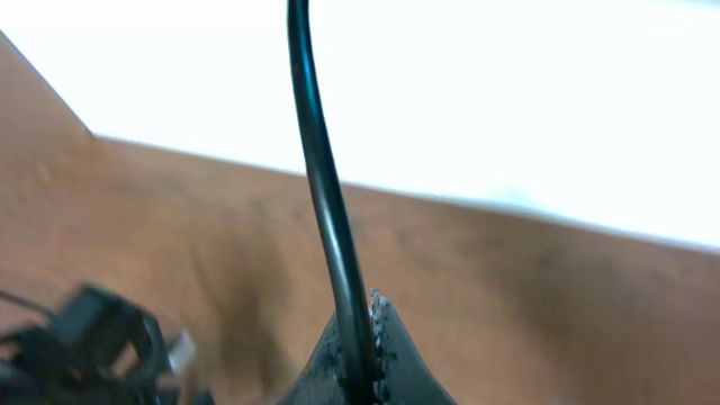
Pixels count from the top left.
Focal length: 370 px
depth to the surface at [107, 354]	32.5 cm
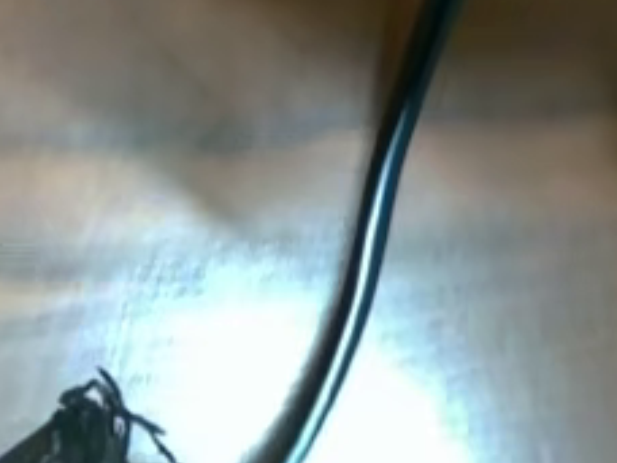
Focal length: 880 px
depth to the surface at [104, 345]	14.1 cm
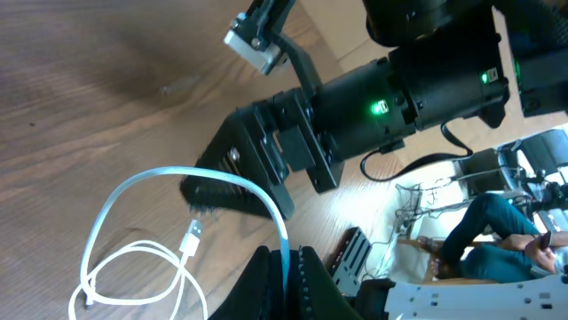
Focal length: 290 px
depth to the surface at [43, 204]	31.3 cm
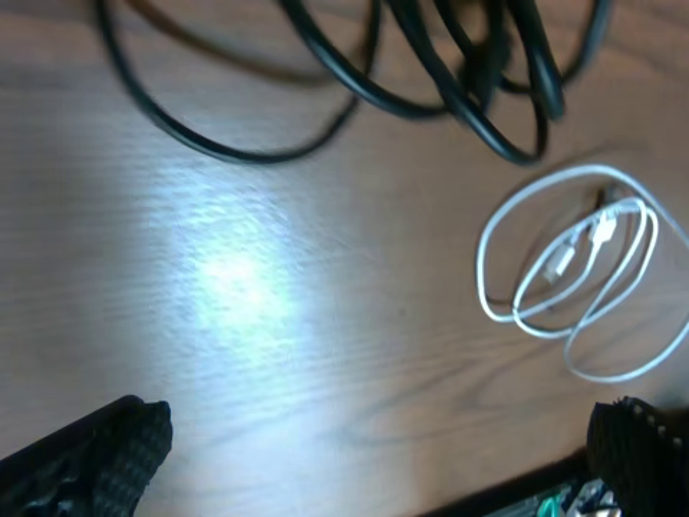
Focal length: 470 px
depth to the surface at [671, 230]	29.2 cm
